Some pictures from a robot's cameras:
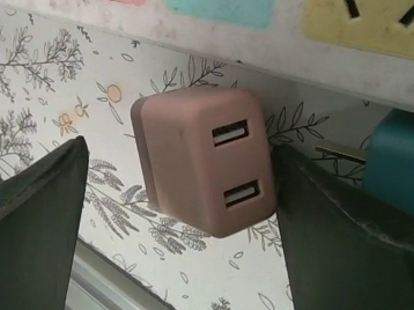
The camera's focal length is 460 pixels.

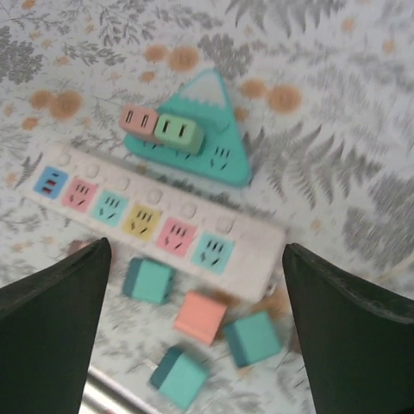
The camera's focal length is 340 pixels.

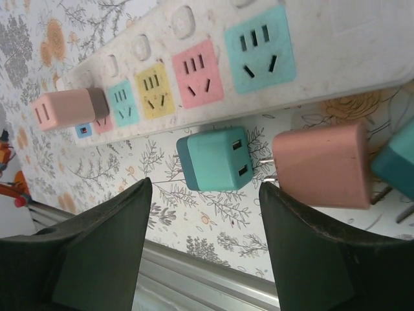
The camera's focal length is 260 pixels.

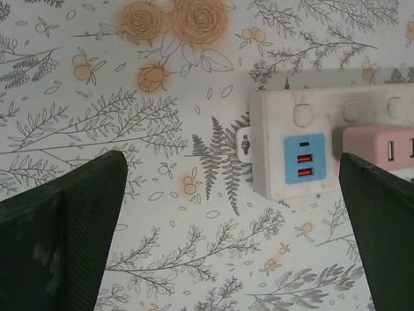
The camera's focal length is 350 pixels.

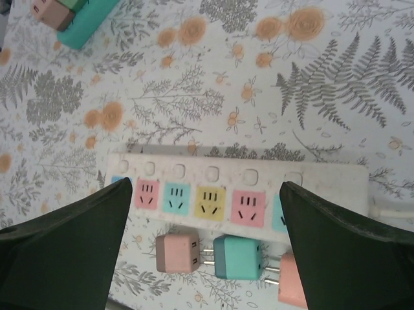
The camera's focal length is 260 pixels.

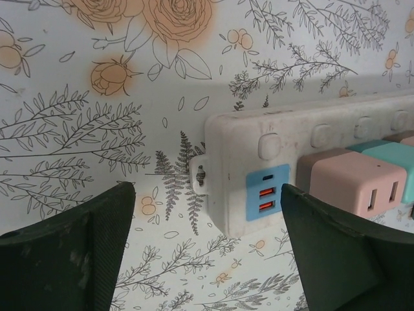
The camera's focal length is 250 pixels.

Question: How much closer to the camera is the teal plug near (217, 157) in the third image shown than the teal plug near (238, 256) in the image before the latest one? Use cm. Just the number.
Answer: 9

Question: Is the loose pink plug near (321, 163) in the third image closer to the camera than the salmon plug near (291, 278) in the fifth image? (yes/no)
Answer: Yes

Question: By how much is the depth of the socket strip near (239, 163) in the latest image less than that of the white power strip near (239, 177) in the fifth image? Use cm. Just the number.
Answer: 11

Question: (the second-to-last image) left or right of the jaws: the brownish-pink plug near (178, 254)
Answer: left

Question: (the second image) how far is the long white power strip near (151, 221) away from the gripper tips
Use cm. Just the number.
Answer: 22

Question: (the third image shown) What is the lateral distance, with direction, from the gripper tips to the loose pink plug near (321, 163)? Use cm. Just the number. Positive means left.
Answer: -6

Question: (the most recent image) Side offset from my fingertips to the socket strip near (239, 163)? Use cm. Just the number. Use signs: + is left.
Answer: -2

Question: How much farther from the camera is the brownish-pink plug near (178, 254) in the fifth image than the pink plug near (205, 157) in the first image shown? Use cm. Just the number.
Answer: 15

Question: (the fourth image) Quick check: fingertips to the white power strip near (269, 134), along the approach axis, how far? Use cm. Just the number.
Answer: 6

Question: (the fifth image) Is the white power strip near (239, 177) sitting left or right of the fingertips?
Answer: right

